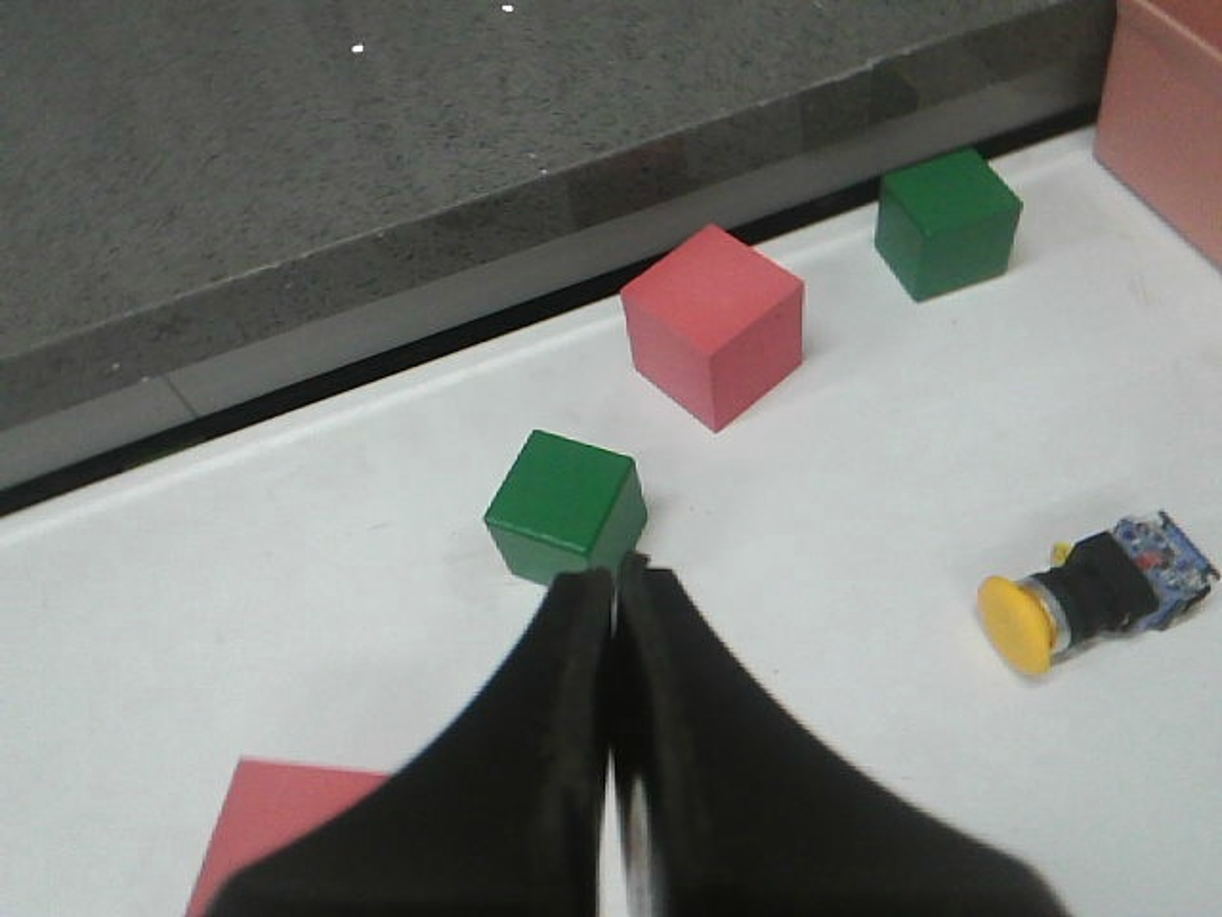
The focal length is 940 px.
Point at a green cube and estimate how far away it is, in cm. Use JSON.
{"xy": [566, 511], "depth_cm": 37.5}
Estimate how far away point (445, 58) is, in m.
0.49
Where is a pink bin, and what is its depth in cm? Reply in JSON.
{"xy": [1159, 115], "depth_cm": 44.9}
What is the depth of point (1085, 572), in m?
0.35
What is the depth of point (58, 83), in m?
0.53
